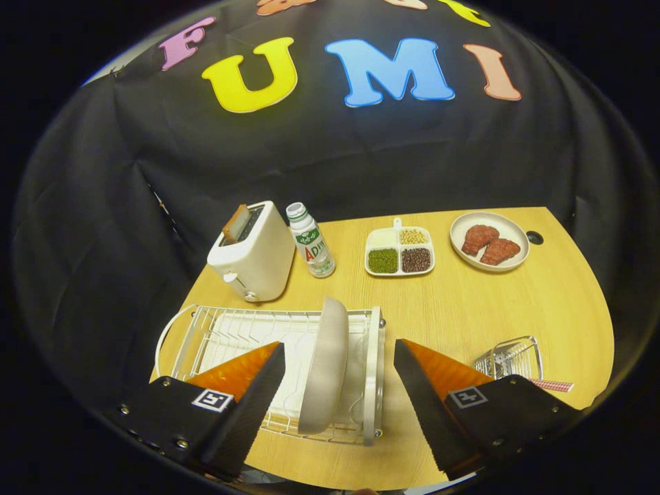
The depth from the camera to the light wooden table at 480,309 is 33 centimetres.
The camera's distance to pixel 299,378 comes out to 32 centimetres.
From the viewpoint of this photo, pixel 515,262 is 37 centimetres away.
